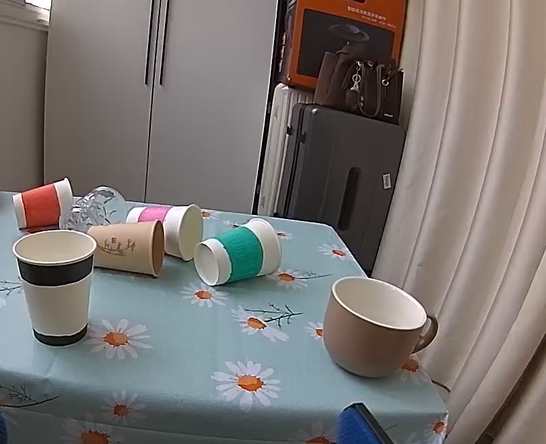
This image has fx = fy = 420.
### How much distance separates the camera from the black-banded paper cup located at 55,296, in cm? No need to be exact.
around 31 cm

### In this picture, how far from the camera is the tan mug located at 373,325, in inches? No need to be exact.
around 14 in

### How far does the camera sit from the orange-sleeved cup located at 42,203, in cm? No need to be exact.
around 55 cm

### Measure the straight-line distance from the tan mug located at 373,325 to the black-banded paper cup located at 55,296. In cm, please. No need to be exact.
around 28 cm

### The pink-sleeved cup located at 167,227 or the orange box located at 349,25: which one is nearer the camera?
the pink-sleeved cup

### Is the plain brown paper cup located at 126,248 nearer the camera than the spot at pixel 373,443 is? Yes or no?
no

